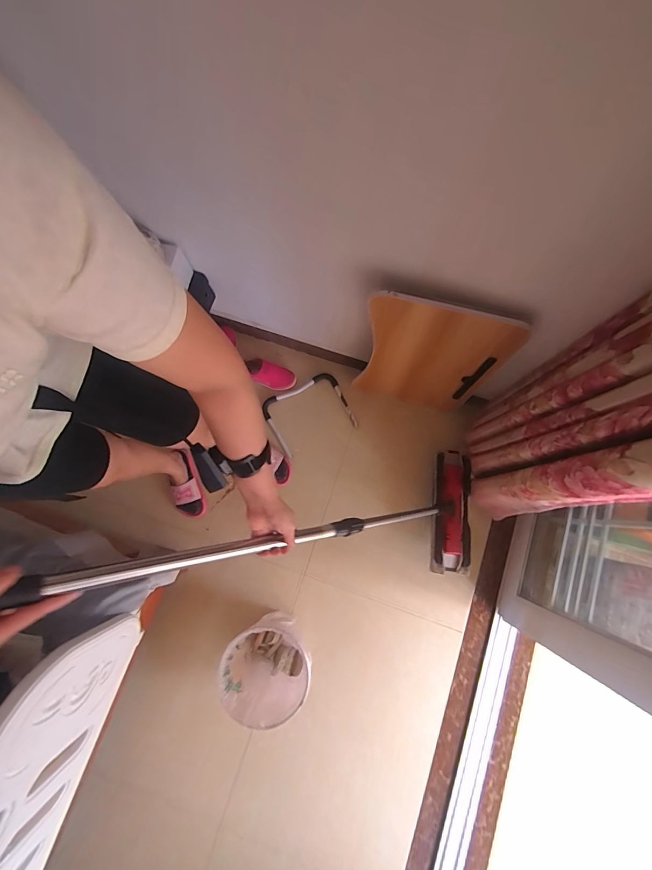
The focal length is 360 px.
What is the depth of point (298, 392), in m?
1.357
